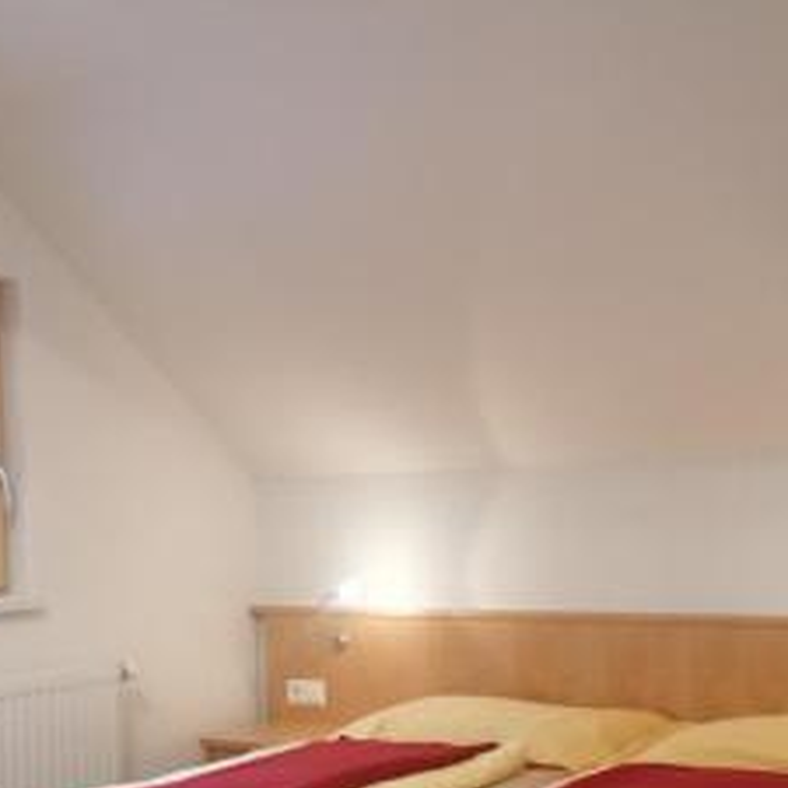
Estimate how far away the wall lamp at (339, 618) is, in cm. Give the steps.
Edge pixels: (347, 577), (335, 652)
Physical size ≈ 23.4 cm
Size in the image = √((347 − 335)² + (652 − 577)²) = 76 px
Focal length ≈ 1360 px
Distance = focal length × physical size ÷ size in the image = 1360 × 23.4 ÷ 76 = 418.7 cm
